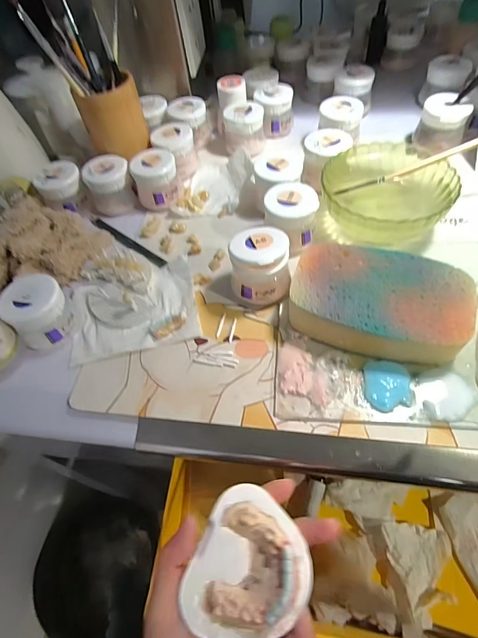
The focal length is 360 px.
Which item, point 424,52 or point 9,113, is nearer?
point 9,113

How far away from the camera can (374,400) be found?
0.875ft

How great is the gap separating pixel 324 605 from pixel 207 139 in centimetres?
55.8

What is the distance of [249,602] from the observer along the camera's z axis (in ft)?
0.664

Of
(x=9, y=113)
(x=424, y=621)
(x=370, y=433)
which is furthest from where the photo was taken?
(x=9, y=113)

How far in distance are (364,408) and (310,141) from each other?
28.7 cm

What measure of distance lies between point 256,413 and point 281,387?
2.8 cm

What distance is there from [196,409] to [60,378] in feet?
0.422

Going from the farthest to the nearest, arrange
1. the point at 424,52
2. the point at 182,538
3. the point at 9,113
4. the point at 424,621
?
the point at 424,52, the point at 9,113, the point at 424,621, the point at 182,538

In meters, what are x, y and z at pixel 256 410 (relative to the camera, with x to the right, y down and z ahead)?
(0.013, 0.070, 0.276)

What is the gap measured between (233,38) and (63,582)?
1131 mm

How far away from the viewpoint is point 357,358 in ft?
0.948

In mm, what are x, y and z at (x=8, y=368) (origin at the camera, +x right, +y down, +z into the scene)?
(-202, 43, 317)

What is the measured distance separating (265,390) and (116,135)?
334mm

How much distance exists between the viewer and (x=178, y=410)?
281 mm

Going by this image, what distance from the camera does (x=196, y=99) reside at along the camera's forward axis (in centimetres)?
47.5

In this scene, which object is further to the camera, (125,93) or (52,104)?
(52,104)

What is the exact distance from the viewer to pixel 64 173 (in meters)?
0.409

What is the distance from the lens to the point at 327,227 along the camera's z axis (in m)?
0.384

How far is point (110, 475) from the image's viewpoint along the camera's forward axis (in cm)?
88.8

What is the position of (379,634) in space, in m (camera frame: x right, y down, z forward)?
(0.131, 0.294, 0.336)

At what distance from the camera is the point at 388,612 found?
344 millimetres

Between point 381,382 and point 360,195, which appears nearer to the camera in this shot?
point 381,382
